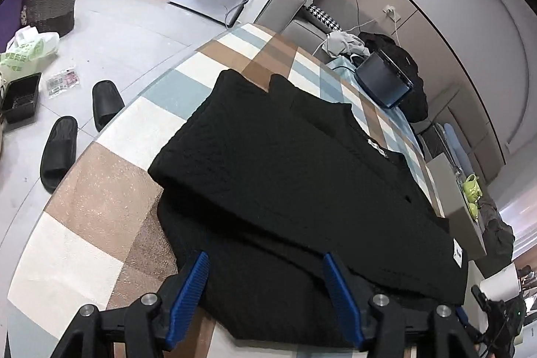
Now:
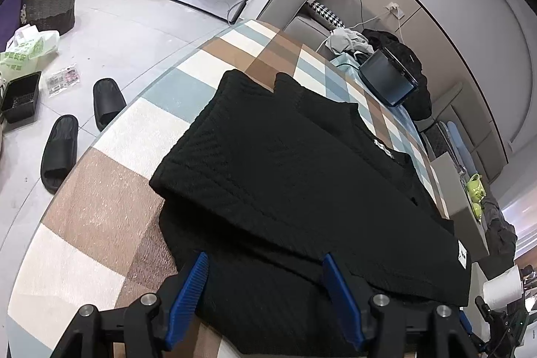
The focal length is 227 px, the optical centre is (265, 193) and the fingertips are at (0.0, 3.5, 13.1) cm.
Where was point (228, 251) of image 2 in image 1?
[225, 239]
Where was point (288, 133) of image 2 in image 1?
[282, 128]
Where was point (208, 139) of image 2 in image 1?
[204, 132]
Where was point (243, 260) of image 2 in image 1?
[240, 249]
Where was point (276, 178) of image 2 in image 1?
[269, 169]
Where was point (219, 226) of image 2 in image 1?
[214, 214]
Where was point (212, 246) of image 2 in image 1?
[209, 235]
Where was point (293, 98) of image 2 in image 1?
[287, 98]
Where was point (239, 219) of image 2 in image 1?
[233, 206]
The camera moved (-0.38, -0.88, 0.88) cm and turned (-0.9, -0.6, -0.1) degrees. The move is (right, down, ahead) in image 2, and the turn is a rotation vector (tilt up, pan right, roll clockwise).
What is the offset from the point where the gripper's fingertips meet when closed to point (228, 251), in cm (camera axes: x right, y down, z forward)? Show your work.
Same point in image 1: (225, 239)
Lens distortion: small
With the camera's turn undone = (225, 239) rotated by (0.9, 0.6, 0.1) degrees = (227, 235)
Shift in y = 235 - 251 = -16 px
Pixels from centre = 235 - 193 = 42 px
Depth = (focal length * move down - pixels from centre * move ahead) / shift = (227 * (-0.88) - 42 * 0.88) / (-16) = (-199.76 - 36.96) / (-16) = -236.72 / (-16) = 14.8 cm
Right of the camera = (x - centre x) * depth / focal length = (228 - 265) * 14.8 / 227 = -2.4 cm
Down from the camera = (y - centre y) * depth / focal length = (251 - 193) * 14.8 / 227 = 3.8 cm
From the fingertips = (right, down, depth) - fingertips = (-2.4, 3.8, 14.8) - (0.0, 3.5, 13.1) = (-2.4, 0.3, 1.7) cm
Between the fingers? no
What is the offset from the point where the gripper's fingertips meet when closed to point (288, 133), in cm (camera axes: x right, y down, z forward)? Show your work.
Same point in image 1: (282, 128)
Lens distortion: small
With the camera's turn undone = (282, 128) rotated by (0.9, 0.6, 0.1) degrees = (285, 124)
Shift in y = 124 - 133 = -9 px, too small to triangulate
Depth by eye: about 19.9 cm
Right of the camera: about 2.1 cm
Down from the camera: about -5.5 cm
From the fingertips = (right, down, depth) - fingertips = (2.1, -5.5, 19.9) - (0.0, 3.5, 13.1) = (2.1, -9.0, 6.8) cm
Between the fingers? no
